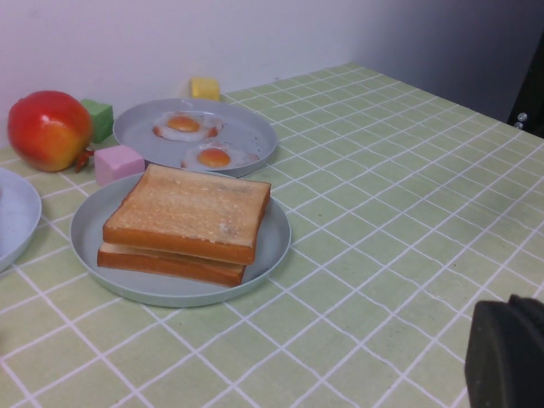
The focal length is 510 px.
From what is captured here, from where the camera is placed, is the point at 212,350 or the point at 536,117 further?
the point at 536,117

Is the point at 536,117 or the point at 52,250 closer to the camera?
the point at 52,250

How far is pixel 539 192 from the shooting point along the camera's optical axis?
2.063 ft

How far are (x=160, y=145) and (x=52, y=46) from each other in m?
0.147

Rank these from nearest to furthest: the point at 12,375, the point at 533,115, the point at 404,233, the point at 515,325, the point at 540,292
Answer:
the point at 515,325, the point at 12,375, the point at 540,292, the point at 404,233, the point at 533,115

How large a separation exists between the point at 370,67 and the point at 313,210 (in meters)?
0.604

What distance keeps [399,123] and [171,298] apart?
1.656ft

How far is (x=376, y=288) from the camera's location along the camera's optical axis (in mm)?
443

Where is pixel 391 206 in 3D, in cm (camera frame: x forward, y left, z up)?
(56.0, -13.3, -0.3)

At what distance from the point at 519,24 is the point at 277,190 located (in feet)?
4.524

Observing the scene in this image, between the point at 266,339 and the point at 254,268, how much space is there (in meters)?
0.078

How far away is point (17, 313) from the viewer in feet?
1.243

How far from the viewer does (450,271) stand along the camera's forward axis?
1.556ft

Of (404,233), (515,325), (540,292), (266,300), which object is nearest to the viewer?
(515,325)

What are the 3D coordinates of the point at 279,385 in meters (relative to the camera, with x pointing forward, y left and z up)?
(0.348, -0.005, -0.123)

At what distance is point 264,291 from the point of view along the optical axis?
0.425m

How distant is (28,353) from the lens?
351mm

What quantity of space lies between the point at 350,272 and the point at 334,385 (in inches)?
4.92

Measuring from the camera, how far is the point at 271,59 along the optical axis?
0.816 m

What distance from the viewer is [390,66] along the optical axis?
109.6 centimetres

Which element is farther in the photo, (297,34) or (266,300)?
(297,34)

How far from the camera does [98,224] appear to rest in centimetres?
46.8

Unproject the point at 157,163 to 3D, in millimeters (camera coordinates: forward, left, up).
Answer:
(567, 124, 44)
